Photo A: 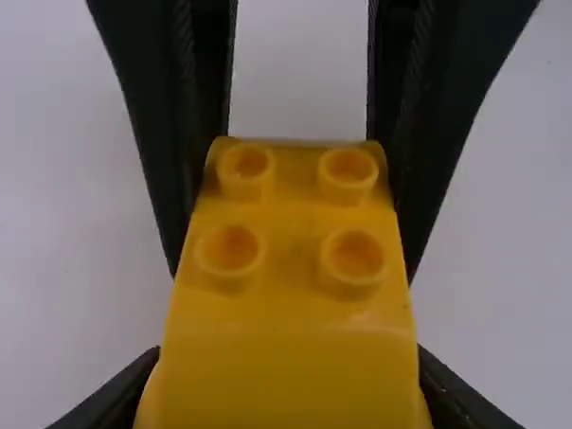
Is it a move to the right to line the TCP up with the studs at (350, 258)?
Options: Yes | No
Yes
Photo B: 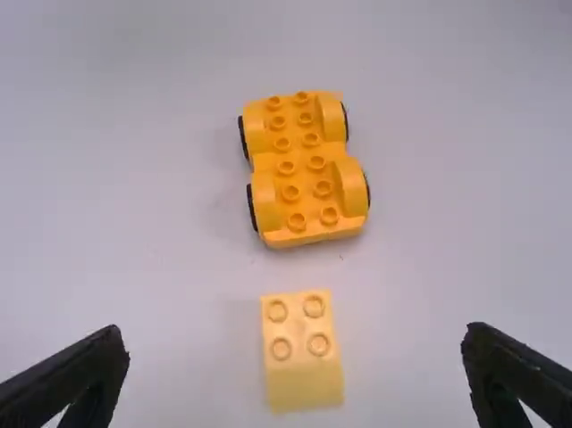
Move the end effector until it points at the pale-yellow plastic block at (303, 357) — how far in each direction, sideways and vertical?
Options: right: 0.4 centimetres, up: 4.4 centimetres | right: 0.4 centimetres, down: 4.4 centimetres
right: 0.4 centimetres, down: 4.4 centimetres
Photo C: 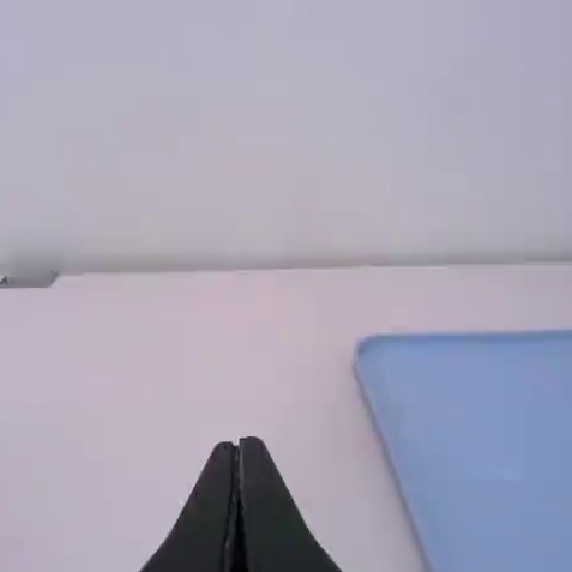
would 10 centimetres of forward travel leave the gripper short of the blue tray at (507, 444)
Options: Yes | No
Yes
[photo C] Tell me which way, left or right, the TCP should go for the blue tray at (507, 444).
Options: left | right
right
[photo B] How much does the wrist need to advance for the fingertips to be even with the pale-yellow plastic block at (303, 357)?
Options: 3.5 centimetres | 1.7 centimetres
3.5 centimetres
